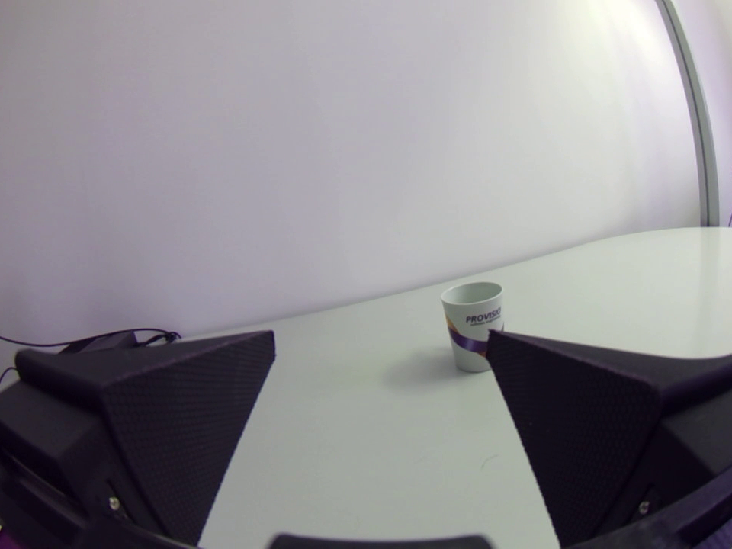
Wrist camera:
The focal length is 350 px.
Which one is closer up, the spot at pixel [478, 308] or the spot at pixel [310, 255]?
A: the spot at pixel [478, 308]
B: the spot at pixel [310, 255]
A
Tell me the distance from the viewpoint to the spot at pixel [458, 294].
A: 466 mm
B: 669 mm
A
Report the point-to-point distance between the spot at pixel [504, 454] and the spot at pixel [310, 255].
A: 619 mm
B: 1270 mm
A
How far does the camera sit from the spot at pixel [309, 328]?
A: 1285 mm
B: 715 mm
B
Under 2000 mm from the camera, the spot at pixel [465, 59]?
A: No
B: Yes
B
